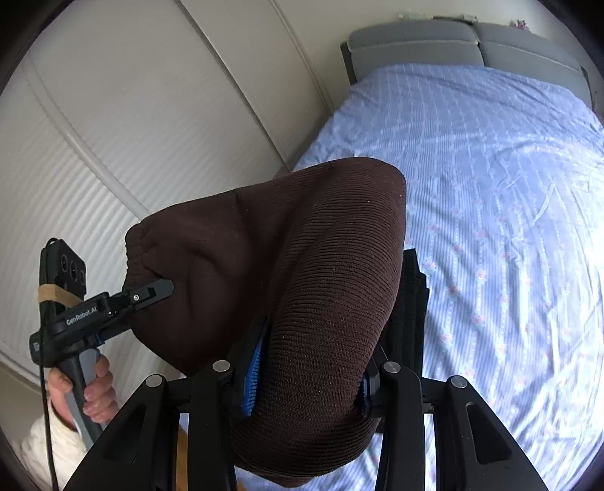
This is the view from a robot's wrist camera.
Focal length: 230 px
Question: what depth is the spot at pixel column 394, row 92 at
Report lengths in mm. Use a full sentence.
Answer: From the lens, the spot at pixel column 394, row 92 is about 857 mm away.

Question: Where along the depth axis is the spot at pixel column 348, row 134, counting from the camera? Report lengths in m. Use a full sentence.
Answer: In camera coordinates, the spot at pixel column 348, row 134 has a depth of 0.776 m.

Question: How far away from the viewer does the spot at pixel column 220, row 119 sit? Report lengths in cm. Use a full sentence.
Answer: The range from the camera to the spot at pixel column 220, row 119 is 109.1 cm.

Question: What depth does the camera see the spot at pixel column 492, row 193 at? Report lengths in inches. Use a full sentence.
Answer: From where the picture was taken, the spot at pixel column 492, row 193 is about 14.9 in away.

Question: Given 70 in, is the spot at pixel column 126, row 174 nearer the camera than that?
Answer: Yep.

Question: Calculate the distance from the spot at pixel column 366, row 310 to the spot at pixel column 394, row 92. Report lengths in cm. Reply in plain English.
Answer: Straight-line distance, the spot at pixel column 366, row 310 to the spot at pixel column 394, row 92: 121.1 cm.

